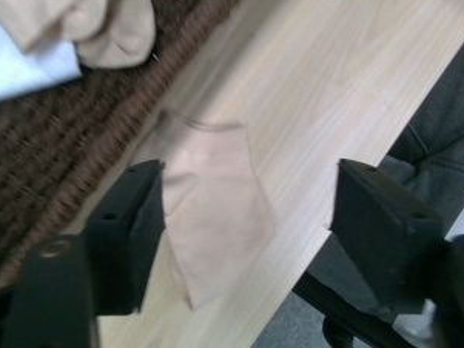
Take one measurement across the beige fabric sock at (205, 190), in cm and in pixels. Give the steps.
Real size ≈ 14.0 cm
Endpoints: (179, 117), (237, 281)
Apparent size = sqrt((237 - 179)^2 + (281 - 117)^2) = 174 px
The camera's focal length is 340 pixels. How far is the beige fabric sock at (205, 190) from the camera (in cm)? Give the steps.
Depth = focal length * real size / apparent size = 340 * 14.0 / 174 = 27.4 cm
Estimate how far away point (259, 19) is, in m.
0.256
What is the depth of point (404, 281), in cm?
7.4
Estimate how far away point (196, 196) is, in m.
0.262
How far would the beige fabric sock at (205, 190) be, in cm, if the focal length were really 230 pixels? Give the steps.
Depth = focal length * real size / apparent size = 230 * 14.0 / 174 = 18.5 cm
